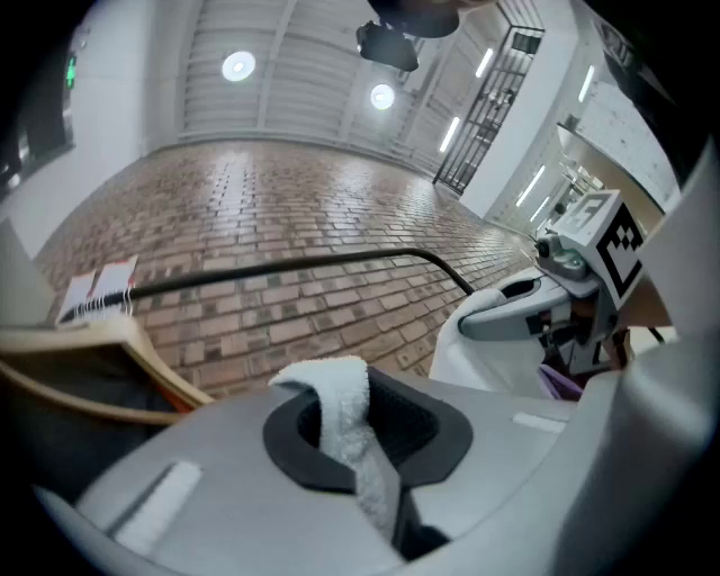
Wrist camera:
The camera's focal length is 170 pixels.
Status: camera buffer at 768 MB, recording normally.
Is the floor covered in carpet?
No, it's paved with bricks.

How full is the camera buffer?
768 MB

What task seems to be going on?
A gripper seems to be handling a white fluffy cloth.

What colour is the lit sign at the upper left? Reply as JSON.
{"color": "green"}

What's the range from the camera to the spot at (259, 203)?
approximately 0.80 m

